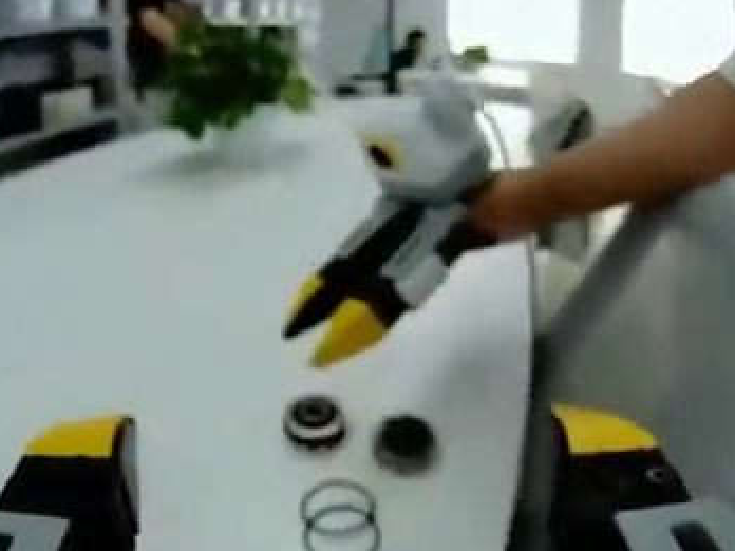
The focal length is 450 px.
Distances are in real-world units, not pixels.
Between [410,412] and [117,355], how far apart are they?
264mm

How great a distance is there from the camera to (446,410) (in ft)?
1.087

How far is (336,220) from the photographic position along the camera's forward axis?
2.131ft

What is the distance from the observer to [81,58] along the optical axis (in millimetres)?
2214

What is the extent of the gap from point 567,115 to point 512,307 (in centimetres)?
70.0

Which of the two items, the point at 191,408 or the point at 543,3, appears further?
the point at 543,3

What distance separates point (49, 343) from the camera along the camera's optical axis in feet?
1.189

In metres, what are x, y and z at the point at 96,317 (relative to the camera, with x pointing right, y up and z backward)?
(-0.281, -0.053, -0.408)

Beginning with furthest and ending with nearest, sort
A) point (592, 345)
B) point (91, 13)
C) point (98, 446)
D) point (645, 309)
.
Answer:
1. point (91, 13)
2. point (592, 345)
3. point (645, 309)
4. point (98, 446)

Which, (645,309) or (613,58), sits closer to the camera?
(645,309)

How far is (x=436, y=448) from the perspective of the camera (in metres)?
0.299

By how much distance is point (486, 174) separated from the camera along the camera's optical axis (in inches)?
11.64

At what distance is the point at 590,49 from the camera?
412.6 cm

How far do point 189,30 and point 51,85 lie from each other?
2118 mm

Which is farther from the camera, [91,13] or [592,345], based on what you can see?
[91,13]

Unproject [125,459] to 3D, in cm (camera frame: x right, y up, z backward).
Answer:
(-5.5, -4.6, -8.9)

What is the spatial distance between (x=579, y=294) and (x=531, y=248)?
0.630ft

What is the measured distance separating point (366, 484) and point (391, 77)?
217.6 centimetres

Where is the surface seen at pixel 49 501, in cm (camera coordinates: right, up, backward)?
(-6.0, -4.8, -6.3)

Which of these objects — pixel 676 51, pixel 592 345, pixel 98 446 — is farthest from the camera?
pixel 676 51

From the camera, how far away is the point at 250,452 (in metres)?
0.289

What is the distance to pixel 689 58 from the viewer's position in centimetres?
370.9

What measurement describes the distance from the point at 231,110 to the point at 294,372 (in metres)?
0.634
